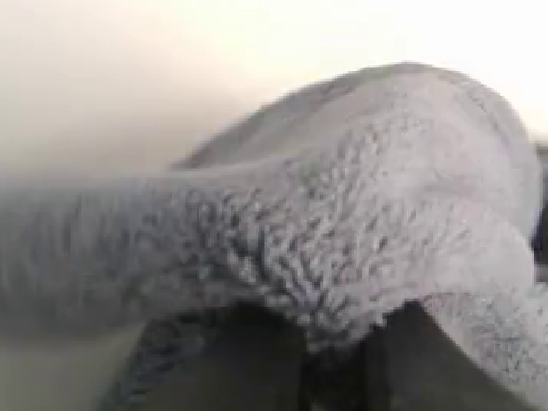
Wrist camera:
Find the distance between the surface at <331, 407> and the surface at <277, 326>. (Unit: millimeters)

20mm

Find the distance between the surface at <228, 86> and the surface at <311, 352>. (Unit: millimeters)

271mm

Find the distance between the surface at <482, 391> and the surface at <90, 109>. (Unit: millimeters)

292mm

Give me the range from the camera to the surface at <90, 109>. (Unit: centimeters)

34.3cm

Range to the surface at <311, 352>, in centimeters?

9.7cm

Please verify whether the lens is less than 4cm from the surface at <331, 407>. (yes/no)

no

